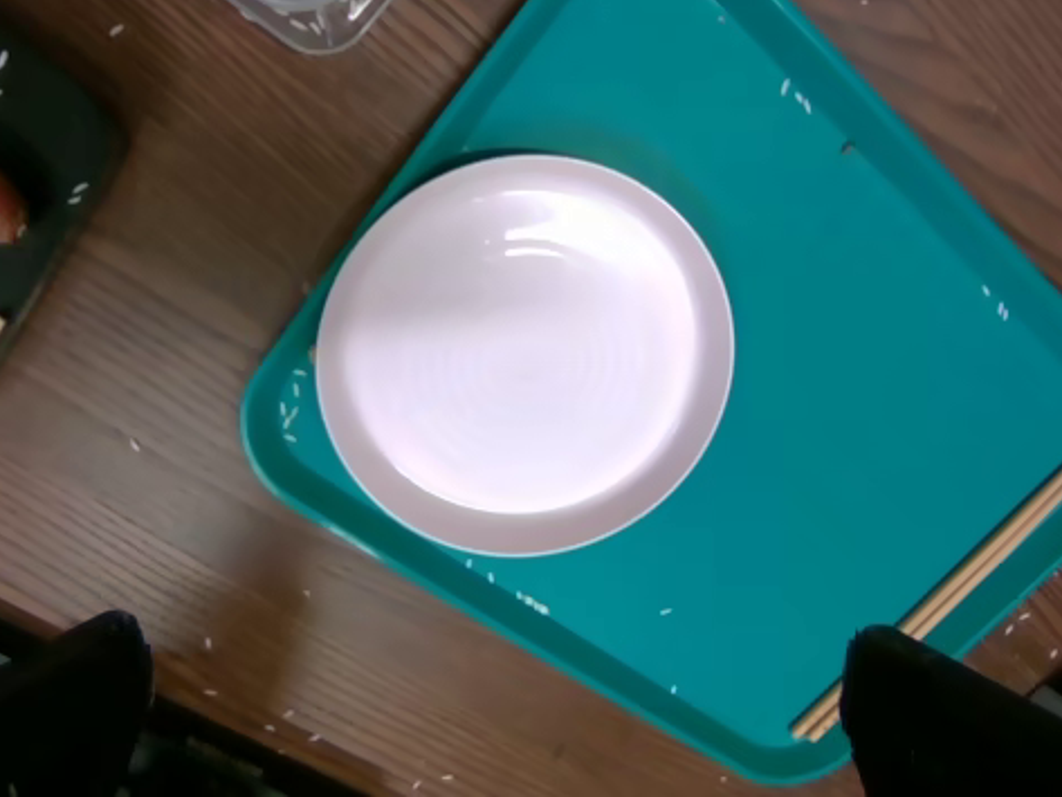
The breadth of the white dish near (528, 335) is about eight inches.
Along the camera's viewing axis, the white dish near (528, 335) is thirteen inches out.
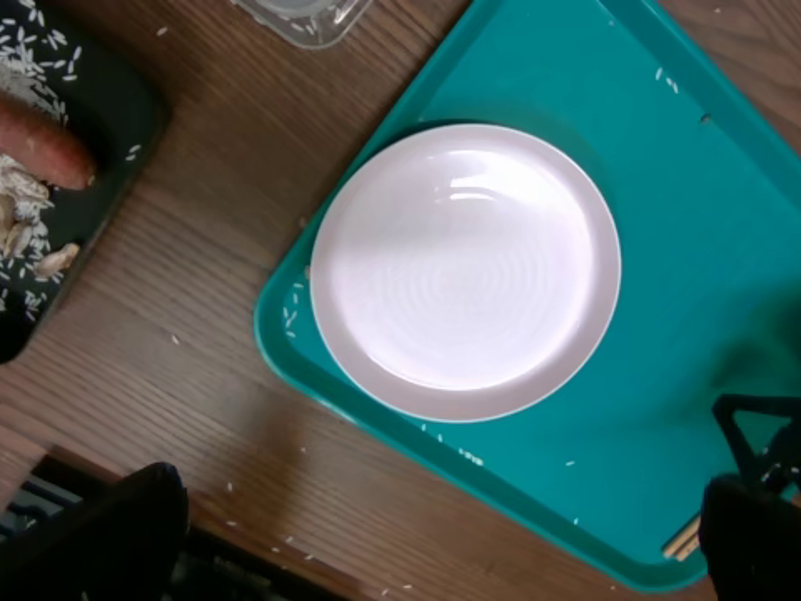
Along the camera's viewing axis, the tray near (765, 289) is fifteen inches out.
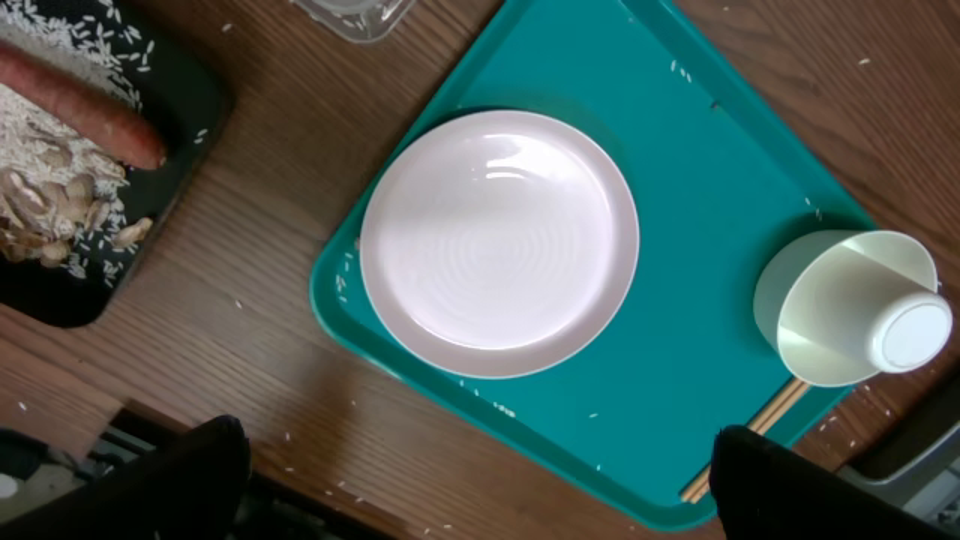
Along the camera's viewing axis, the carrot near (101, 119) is ten inches out.
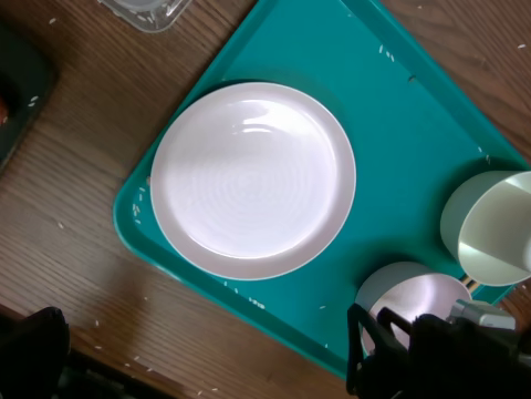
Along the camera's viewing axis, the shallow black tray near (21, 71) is eleven inches out.
